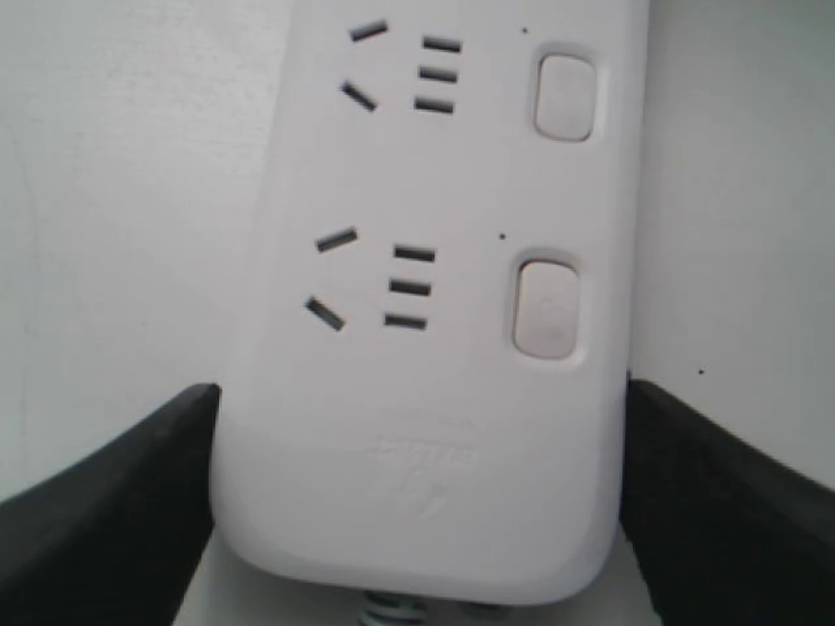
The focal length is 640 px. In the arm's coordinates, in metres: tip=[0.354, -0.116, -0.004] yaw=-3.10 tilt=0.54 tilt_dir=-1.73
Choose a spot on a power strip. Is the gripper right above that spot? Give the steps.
Power strip: at (419, 440)
Where the gripper would land: (424, 455)
Error right in the image: about -0.003 m
Error up in the image: about 0.004 m
Image right, in the arm's axes = (cos(yaw), sin(yaw)) = (cos(-3.10), sin(-3.10)) = (-0.999, -0.042)
Image up, in the arm's axes = (-sin(yaw), cos(yaw)) = (0.042, -0.999)
Move = error right * image right + error up * image up = -0.003 * (-0.999, -0.042) + 0.004 * (0.042, -0.999) = (0.003, -0.004) m
New position = tip + move = (0.354, -0.116) + (0.003, -0.004) = (0.357, -0.120) m
Distance to move = sqrt(0.003^2 + (-0.004)^2) = 0.005 m
Lined up (within 0.02 m)? 0.005 < 0.02, so yes
